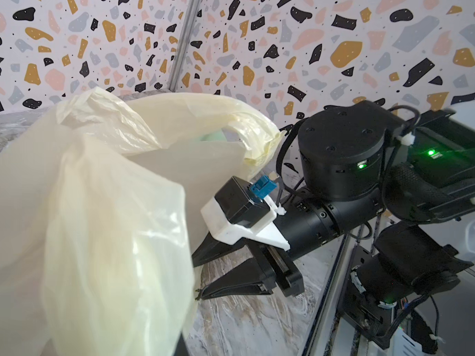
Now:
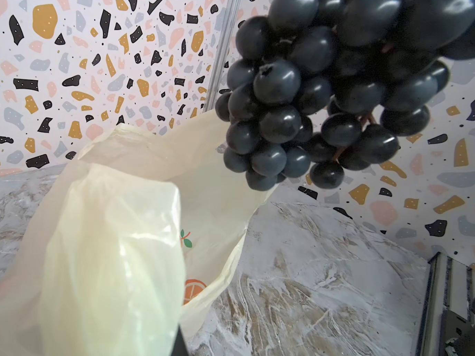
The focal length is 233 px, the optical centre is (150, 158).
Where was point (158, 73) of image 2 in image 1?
[126, 15]
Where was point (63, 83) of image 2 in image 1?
[14, 16]
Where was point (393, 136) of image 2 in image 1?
moved
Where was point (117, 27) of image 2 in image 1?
out of view
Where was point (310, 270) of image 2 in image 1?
hidden
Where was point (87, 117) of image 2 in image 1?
[46, 61]
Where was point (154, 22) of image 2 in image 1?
out of view
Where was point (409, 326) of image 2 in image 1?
[328, 257]
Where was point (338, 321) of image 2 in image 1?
hidden
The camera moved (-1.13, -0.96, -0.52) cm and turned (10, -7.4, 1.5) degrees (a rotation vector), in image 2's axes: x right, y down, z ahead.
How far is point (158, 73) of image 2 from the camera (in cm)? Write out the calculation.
Same point in image 1: (126, 15)
Lens distortion: small, but non-square pixels can throw off triangulation
Depth ≈ 75.5 cm
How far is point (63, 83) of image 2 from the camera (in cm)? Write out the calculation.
Same point in image 1: (14, 16)
Lens distortion: small, but non-square pixels can throw off triangulation
Depth ≈ 58.8 cm
